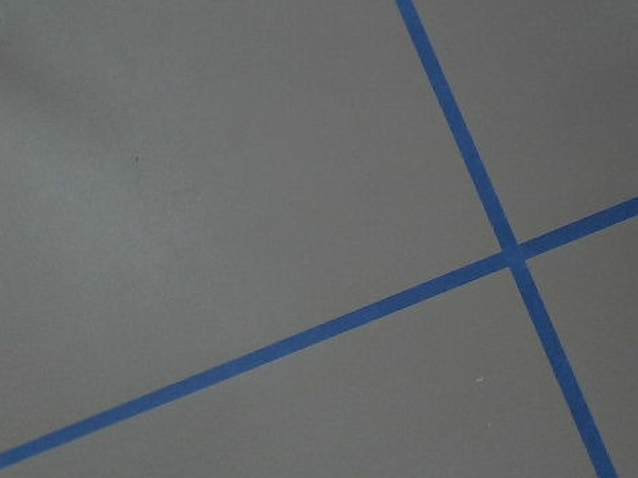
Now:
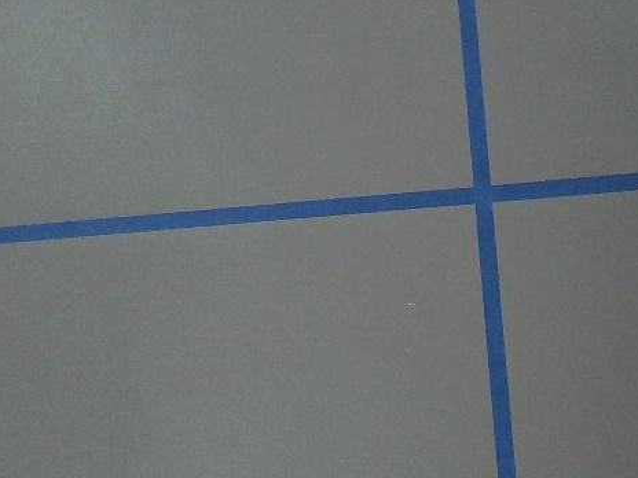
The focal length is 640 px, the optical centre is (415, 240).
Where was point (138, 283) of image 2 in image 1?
[222, 435]
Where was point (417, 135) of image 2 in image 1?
[435, 220]
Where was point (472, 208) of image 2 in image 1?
[507, 271]
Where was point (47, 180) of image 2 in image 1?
[120, 364]
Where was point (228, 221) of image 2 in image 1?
[288, 353]
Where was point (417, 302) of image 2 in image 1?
[484, 377]
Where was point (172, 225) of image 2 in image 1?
[239, 372]
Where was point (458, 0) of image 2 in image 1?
[434, 88]
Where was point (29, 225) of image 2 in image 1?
[114, 410]
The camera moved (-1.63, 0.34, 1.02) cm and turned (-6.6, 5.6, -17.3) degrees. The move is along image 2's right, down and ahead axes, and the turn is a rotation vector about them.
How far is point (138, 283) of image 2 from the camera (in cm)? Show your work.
Same point in image 1: (222, 435)
Lens distortion: small
Corrected for the turn = (222, 435) rotated by (6.6, -5.6, 17.3) degrees = (118, 288)
Disparity in x = 118 - 138 = -20 px
Pixels from centre = 118 - 415 = -297 px
Depth = (focal length * move right - pixels from centre * move ahead) / disparity = (640 * (-1.63) - (-297) * 1.02) / (-20) = (-1043.2 - (-302.94)) / (-20) = -740.26 / (-20) = 37.0 cm
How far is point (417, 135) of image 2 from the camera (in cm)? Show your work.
Same point in image 1: (435, 220)
Lens distortion: small
Corrected for the turn = (435, 220) rotated by (6.6, -5.6, 17.3) degrees = (389, 144)
Disparity in x = 389 - 417 = -28 px
Pixels from centre = 389 - 415 = -26 px
Depth = (focal length * move right - pixels from centre * move ahead) / disparity = (640 * (-1.63) - (-26) * 1.02) / (-28) = (-1043.2 - (-26.52)) / (-28) = -1016.68 / (-28) = 36.3 cm
